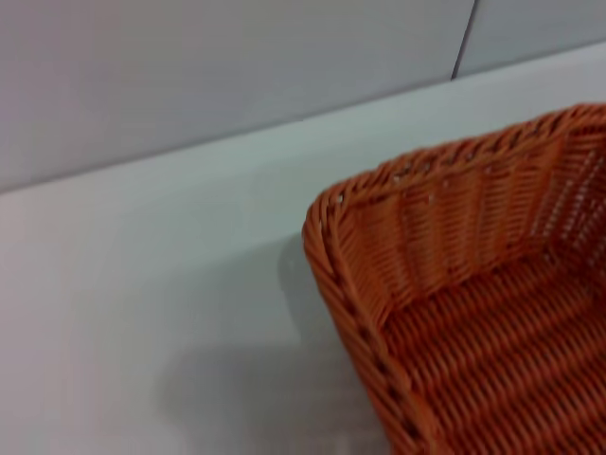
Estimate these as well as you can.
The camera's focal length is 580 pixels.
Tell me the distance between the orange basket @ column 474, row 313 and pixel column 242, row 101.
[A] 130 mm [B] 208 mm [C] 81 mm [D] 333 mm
B
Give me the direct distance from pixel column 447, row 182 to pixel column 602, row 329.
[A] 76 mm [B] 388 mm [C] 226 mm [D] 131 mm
D
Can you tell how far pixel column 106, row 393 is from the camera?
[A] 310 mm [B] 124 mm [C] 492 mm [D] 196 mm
A
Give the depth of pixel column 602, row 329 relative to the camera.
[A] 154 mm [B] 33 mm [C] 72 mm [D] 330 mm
D
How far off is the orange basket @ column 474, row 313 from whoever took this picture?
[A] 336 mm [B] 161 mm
A
